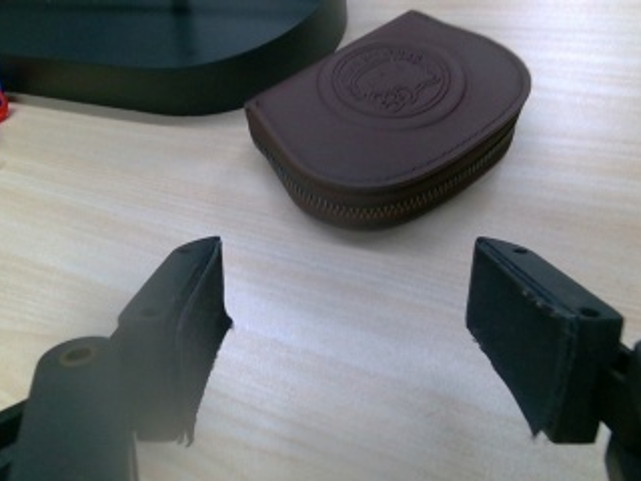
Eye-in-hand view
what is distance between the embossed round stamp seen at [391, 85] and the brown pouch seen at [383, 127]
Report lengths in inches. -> 1.0 in
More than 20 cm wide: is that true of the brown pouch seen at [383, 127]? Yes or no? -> No.
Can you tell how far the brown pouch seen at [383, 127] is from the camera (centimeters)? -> About 16.2 cm from the camera.
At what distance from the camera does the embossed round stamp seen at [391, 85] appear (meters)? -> Estimated at 0.175 m.
